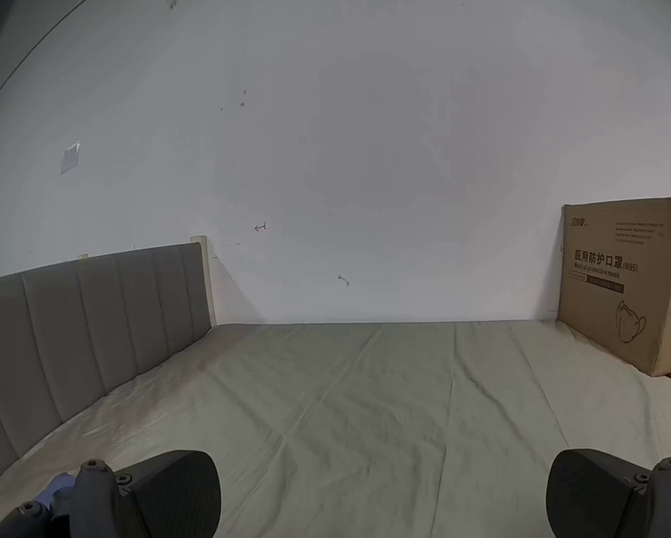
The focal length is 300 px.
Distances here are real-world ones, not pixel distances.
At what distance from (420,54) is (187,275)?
1.265m

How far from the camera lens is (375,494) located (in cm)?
32.5

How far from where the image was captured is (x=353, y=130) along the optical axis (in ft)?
3.606

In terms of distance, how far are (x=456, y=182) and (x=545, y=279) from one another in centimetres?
55.7

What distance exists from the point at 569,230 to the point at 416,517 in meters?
1.192

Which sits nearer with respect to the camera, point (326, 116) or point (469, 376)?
point (469, 376)

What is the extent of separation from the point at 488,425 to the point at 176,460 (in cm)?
53.8

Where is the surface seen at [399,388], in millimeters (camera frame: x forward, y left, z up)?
(614, -138, -265)

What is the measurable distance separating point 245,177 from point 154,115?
675mm

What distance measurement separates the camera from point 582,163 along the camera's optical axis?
0.944m

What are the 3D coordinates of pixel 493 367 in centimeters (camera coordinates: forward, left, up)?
(66.4, -40.3, -24.8)

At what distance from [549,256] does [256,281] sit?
48.50 inches

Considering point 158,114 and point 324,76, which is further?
point 158,114

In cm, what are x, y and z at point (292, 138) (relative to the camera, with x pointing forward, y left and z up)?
(114.0, 18.5, 52.5)

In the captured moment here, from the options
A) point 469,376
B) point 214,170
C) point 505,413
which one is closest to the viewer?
point 505,413

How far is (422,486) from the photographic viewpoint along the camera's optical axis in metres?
0.326

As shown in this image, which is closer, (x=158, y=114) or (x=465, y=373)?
(x=465, y=373)

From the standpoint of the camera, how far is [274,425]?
20.04 inches

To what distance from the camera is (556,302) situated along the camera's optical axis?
1.040 metres

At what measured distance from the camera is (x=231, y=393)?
2.090 feet

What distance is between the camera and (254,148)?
1168 millimetres

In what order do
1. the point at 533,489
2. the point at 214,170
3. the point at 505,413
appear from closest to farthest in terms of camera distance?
the point at 533,489
the point at 505,413
the point at 214,170

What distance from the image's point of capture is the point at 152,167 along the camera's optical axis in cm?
124.9
